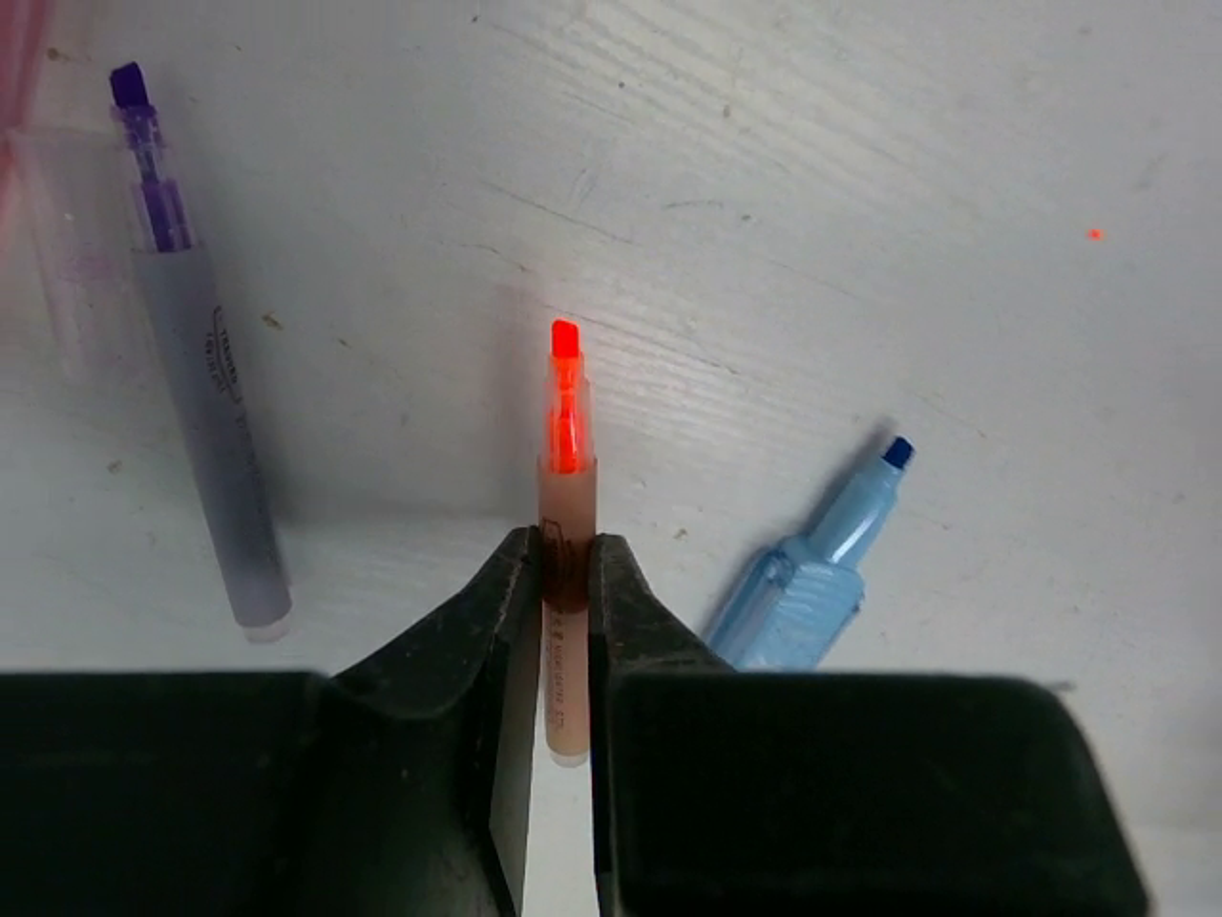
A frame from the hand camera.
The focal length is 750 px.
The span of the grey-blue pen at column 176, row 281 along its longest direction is 11.1 centimetres.
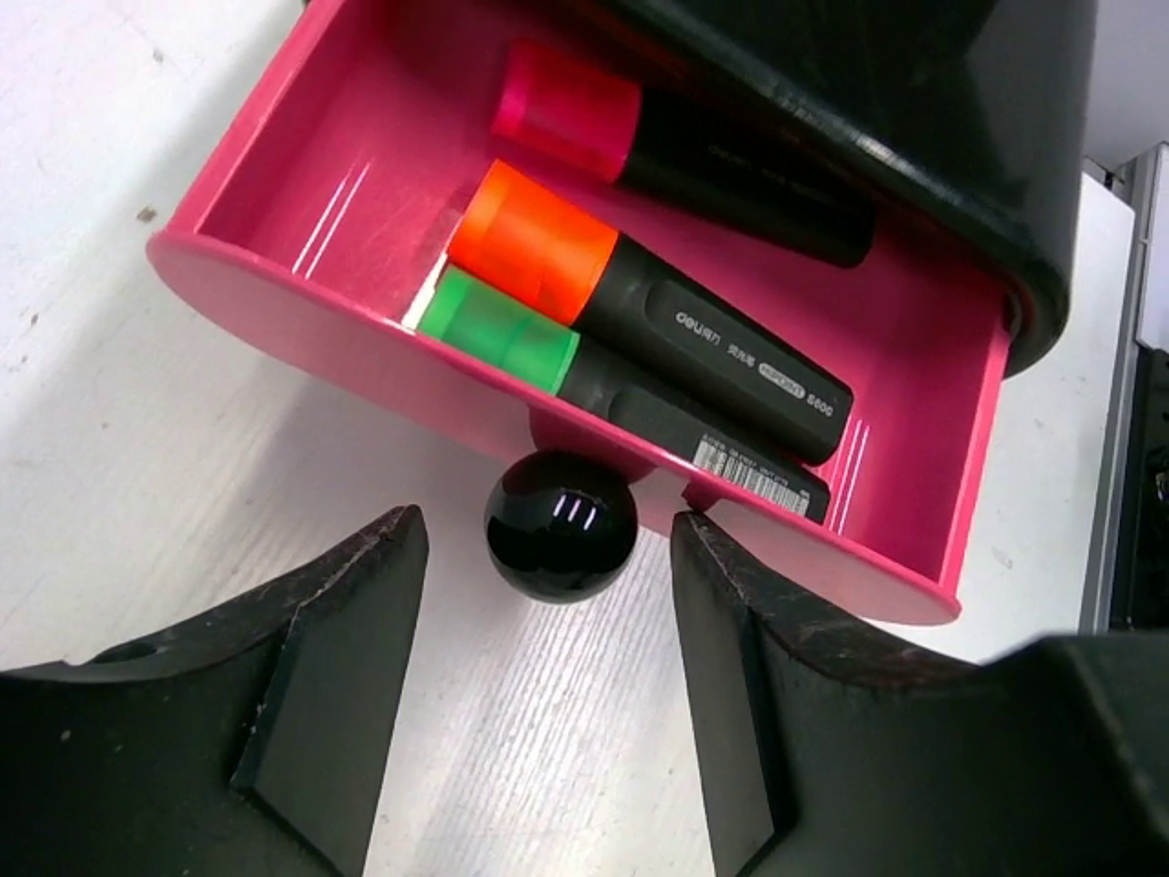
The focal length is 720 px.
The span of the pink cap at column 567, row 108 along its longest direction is 3.2 centimetres.
